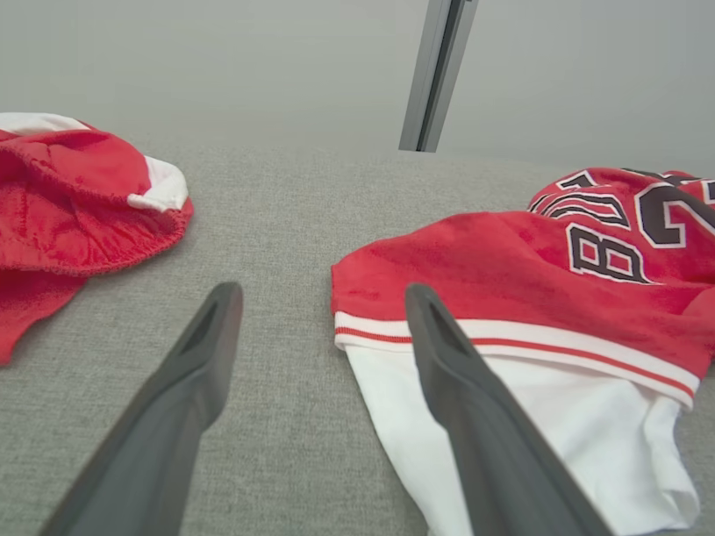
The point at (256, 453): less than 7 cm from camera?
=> No.
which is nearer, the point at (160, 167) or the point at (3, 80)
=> The point at (160, 167).
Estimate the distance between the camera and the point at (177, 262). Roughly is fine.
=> 23 cm.
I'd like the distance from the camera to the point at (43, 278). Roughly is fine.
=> 20 cm.
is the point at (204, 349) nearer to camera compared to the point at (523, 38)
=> Yes.
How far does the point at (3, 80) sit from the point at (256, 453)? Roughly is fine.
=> 76 cm.
